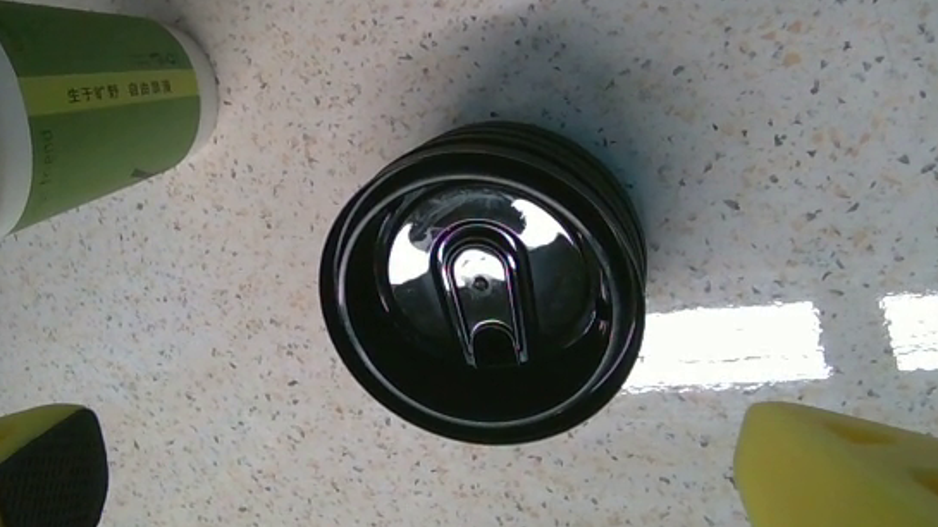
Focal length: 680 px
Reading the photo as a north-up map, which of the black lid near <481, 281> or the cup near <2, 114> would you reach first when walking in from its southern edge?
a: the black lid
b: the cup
a
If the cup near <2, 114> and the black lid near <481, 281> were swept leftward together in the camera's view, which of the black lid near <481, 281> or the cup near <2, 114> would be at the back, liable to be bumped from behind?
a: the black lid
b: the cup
a
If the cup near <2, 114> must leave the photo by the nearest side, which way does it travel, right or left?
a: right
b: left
b
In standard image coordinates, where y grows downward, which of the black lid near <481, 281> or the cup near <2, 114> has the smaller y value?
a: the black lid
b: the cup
b
